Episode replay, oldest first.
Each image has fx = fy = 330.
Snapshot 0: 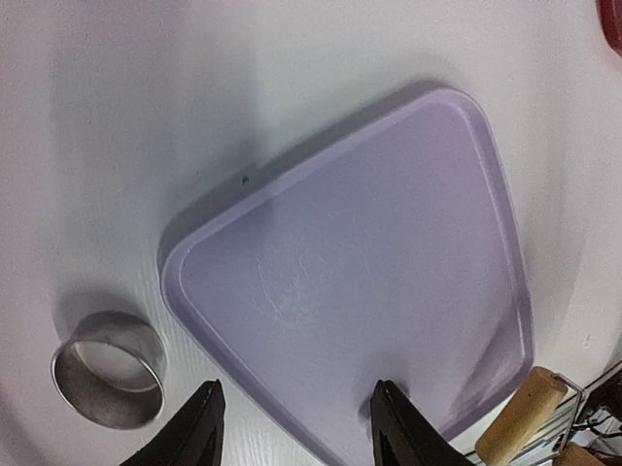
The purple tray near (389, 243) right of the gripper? Yes
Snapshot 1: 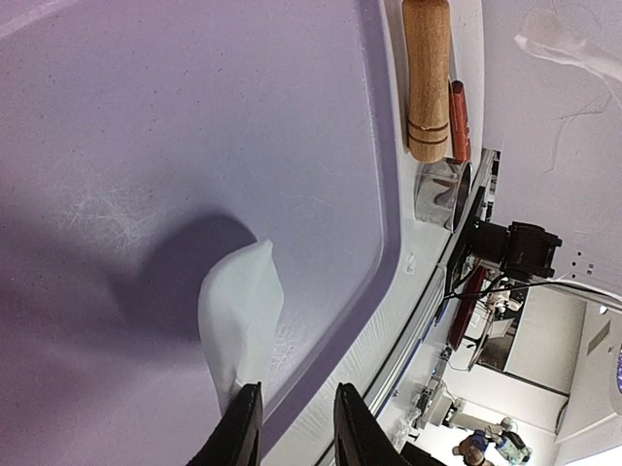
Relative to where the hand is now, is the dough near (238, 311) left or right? left
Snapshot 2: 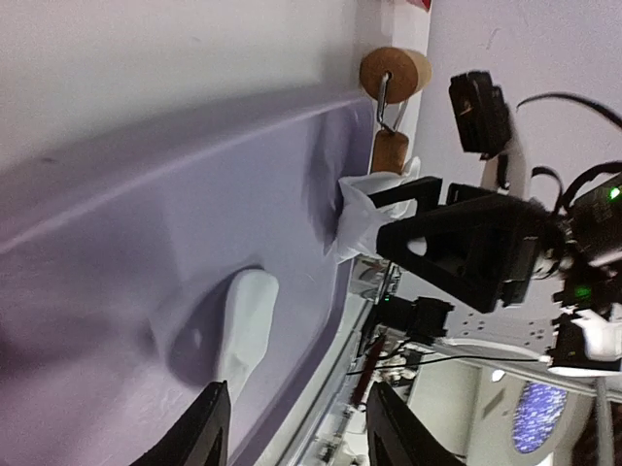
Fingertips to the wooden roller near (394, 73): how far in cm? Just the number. 19.3
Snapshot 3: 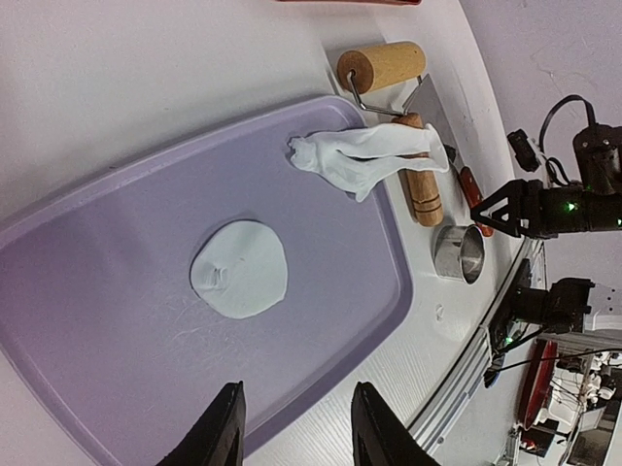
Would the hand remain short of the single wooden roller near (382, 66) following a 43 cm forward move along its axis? No
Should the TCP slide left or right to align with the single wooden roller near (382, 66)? right
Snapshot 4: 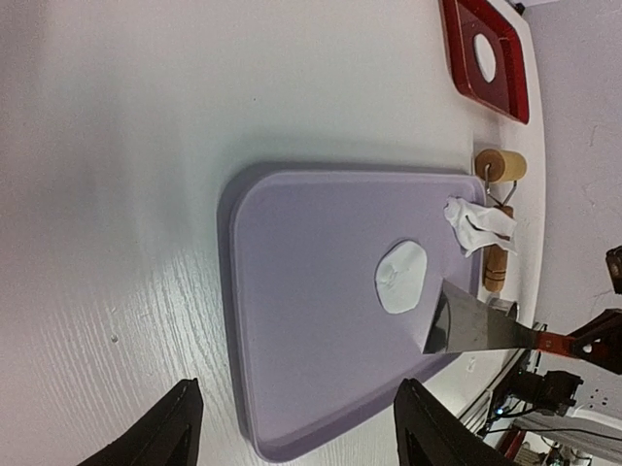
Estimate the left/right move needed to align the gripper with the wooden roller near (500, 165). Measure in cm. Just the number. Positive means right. +22.4
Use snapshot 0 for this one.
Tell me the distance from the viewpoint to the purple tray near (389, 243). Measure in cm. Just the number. 20.0
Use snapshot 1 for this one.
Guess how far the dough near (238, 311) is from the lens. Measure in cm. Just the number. 11.8
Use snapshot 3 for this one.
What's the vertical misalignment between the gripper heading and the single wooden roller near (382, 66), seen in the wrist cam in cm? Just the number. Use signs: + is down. -10.1
